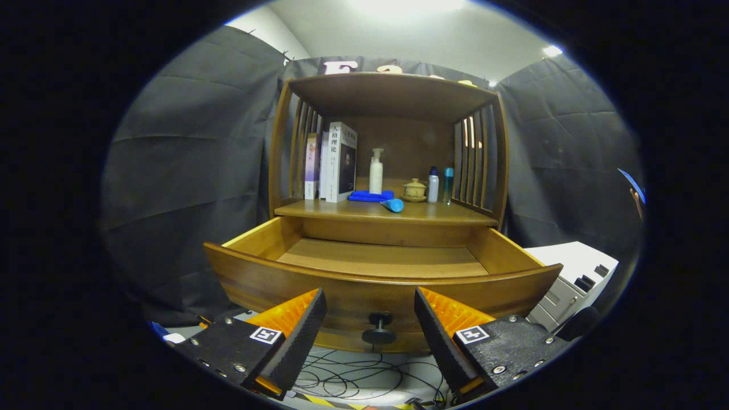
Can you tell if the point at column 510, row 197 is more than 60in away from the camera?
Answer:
No.
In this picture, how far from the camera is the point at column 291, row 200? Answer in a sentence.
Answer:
The point at column 291, row 200 has a depth from the camera of 19.0in.
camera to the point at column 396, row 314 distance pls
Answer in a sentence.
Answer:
From the lens, the point at column 396, row 314 is about 6.5in away.
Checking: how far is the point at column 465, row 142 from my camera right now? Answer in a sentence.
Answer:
The depth of the point at column 465, row 142 is 21.5in.
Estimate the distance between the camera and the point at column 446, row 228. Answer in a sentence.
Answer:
The point at column 446, row 228 appears at a camera distance of 18.1in.
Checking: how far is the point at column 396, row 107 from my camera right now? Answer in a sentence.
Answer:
The distance from the camera to the point at column 396, row 107 comes out to 20.8in.
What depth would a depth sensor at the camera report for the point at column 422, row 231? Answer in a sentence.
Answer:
The depth of the point at column 422, row 231 is 18.6in.
